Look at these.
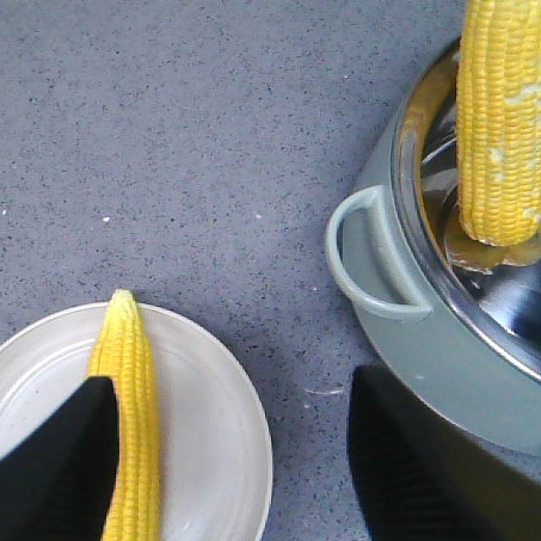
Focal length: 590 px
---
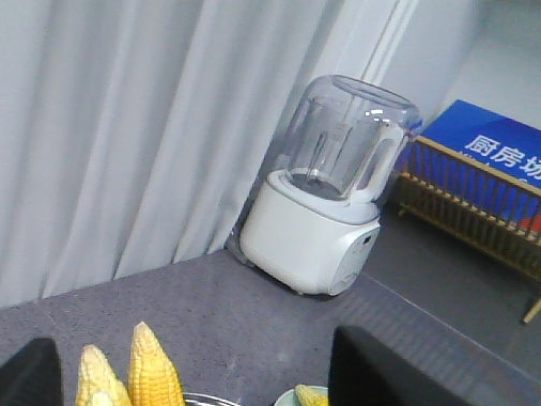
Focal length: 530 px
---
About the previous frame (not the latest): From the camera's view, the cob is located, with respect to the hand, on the right.
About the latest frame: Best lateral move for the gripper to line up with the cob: left.
